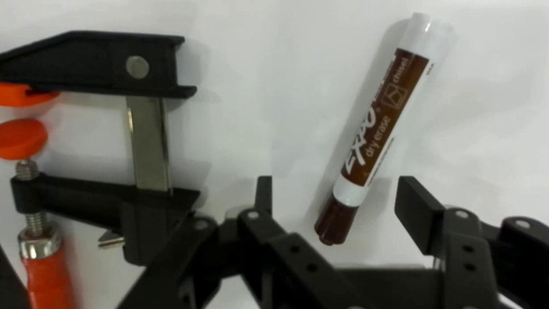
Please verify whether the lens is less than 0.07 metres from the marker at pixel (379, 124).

no

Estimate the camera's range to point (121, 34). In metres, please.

0.133 metres

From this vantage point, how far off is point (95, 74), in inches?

5.5 inches

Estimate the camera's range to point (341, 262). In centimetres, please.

19.0 centimetres

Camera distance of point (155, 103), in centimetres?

14.4 centimetres

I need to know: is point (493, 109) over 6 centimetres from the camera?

yes

